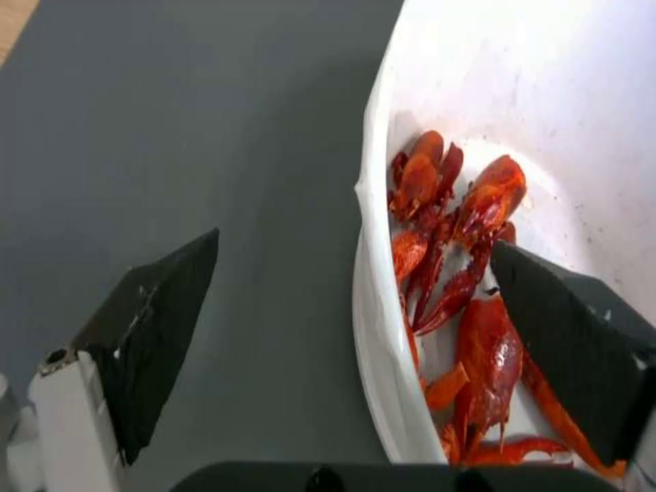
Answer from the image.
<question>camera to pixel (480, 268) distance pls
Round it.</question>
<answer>7 inches, roughly.</answer>
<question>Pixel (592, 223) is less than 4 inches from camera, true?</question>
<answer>no</answer>
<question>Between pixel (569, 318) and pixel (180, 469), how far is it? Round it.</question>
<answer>My estimate is 6 inches.</answer>
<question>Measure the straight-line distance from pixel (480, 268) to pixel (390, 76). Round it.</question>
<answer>I get 4 inches.</answer>
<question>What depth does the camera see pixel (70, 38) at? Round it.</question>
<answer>About 8 inches from the camera.</answer>
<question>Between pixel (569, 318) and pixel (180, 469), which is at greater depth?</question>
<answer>That would be pixel (180, 469).</answer>
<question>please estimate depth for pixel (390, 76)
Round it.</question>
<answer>Estimated at 4 inches.</answer>
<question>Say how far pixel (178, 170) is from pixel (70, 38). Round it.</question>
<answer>roughly 4 inches</answer>
